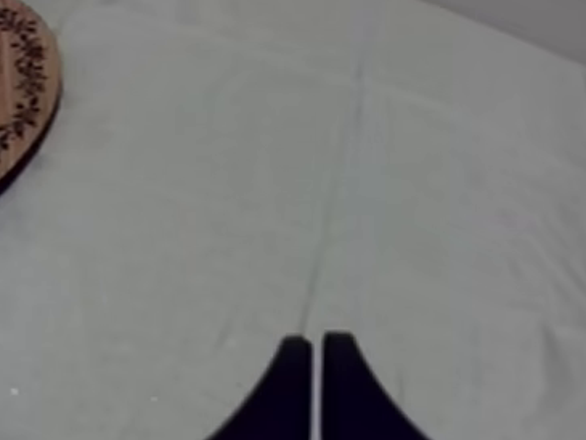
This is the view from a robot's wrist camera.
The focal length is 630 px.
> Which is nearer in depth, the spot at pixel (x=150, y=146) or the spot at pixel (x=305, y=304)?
spot at pixel (x=305, y=304)
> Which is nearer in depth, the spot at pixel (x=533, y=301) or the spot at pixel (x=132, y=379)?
spot at pixel (x=132, y=379)
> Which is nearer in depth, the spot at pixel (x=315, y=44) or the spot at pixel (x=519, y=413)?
spot at pixel (x=519, y=413)
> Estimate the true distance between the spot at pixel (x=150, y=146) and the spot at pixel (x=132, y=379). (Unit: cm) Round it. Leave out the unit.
16
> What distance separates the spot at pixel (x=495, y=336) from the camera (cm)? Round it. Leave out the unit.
33
